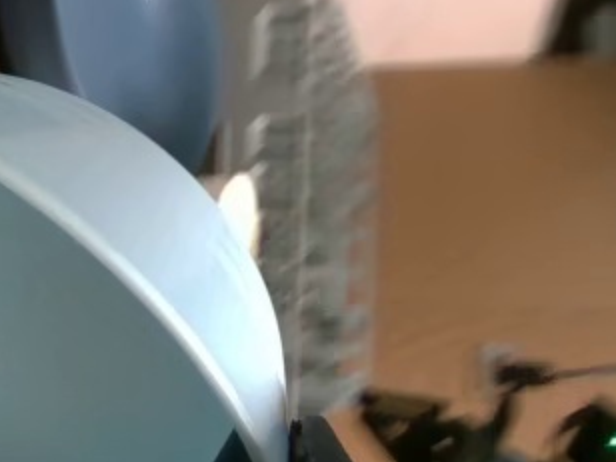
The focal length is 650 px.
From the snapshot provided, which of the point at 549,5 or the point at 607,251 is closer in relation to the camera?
the point at 549,5

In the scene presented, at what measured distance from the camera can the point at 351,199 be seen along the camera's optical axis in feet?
3.053

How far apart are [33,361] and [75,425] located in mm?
17

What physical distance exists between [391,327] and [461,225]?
0.688 feet

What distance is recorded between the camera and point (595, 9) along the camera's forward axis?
3.237 ft

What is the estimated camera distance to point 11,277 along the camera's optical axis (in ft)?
0.420

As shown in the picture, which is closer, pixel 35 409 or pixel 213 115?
pixel 35 409

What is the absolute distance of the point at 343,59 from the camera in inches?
32.72

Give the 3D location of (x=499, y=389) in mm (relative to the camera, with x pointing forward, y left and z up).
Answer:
(513, -147, -122)

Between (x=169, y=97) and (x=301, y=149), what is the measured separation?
0.419 feet

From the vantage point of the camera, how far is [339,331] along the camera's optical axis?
890mm

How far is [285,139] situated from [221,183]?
15.0cm

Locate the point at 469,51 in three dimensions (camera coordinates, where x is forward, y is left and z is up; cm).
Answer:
(110.0, -26.9, 30.3)

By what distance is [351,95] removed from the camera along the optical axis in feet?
3.055

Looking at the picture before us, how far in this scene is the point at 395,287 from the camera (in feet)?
3.685

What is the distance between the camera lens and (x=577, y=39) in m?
1.077

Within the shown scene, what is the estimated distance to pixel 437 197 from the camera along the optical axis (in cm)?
112.5

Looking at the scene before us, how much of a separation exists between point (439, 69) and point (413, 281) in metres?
0.373

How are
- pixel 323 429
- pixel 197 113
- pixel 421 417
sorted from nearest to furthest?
pixel 323 429 < pixel 197 113 < pixel 421 417

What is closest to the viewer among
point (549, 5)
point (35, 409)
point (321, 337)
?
point (35, 409)

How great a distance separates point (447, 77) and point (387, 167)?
0.619 feet

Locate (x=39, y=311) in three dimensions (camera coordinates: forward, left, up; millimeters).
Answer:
(131, 55, -16)

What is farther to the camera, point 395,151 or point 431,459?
point 395,151
